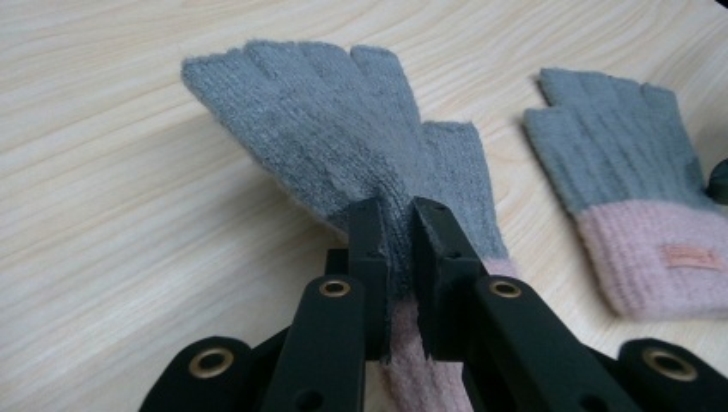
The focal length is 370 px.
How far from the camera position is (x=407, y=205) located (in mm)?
112

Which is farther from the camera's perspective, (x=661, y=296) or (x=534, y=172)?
(x=534, y=172)

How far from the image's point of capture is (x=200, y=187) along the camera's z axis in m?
0.155

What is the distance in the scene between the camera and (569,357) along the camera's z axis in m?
0.053

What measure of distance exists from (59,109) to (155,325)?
0.107 meters

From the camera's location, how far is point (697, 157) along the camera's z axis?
0.700 feet

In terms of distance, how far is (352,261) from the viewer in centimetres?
7.8

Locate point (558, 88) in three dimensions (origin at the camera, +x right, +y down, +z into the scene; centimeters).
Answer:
(11.7, -6.9, 22.0)

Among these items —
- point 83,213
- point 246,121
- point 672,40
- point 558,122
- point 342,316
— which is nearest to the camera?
point 342,316

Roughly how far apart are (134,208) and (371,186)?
3.84 inches

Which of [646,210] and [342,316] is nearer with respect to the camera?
[342,316]

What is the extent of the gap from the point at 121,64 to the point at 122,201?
0.076 metres

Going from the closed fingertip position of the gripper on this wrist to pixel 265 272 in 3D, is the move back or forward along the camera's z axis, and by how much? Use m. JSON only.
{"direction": "forward", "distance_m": 0.031}

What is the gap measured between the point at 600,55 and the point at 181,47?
27.2 cm

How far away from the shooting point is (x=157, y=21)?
0.194 m

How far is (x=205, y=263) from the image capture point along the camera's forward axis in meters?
0.140

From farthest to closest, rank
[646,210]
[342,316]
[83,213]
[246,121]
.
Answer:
[646,210], [83,213], [246,121], [342,316]

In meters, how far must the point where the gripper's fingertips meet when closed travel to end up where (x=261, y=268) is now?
0.061

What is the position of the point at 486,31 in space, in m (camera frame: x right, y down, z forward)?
(0.083, -0.116, 0.247)

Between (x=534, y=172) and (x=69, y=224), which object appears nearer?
(x=69, y=224)

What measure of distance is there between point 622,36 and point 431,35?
0.528 ft

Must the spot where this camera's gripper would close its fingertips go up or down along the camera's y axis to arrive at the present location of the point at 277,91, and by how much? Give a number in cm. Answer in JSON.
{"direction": "up", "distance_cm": 4.7}

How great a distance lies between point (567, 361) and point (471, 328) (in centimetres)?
2.3

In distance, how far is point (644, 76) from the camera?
0.260m

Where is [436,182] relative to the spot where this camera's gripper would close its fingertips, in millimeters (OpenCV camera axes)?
(22, -16, 51)

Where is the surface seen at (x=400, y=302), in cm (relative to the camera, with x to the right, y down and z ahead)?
(1.0, 2.6, 9.8)

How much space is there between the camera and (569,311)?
0.160m
